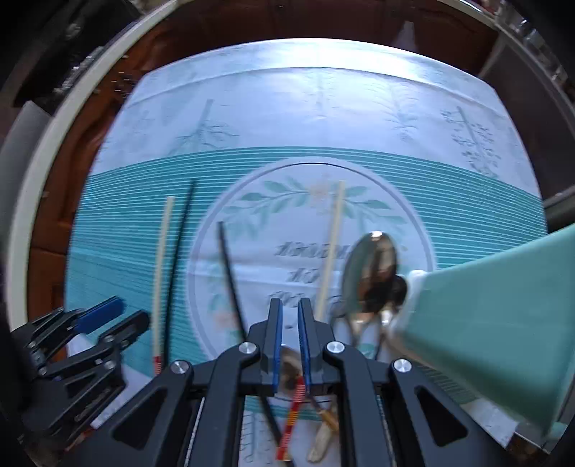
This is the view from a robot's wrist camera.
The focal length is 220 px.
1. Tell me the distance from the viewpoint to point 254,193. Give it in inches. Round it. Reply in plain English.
By my estimate, point 254,193 is 7 inches from the camera.
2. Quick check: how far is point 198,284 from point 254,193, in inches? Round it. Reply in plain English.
The Euclidean distance from point 198,284 to point 254,193 measures 3 inches.
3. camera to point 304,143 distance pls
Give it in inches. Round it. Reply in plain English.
The picture puts point 304,143 at a depth of 7 inches.
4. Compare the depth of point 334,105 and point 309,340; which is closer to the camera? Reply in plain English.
Out of point 334,105 and point 309,340, closest to the camera is point 309,340.
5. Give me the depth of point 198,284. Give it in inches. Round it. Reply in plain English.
The depth of point 198,284 is 7 inches.
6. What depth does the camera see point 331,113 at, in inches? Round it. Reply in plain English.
The distance from the camera to point 331,113 is 7 inches.
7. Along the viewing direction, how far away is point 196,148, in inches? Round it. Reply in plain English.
Point 196,148 has a depth from the camera of 8 inches.
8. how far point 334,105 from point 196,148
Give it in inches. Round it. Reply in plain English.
The direct distance between point 334,105 and point 196,148 works out to 6 inches.
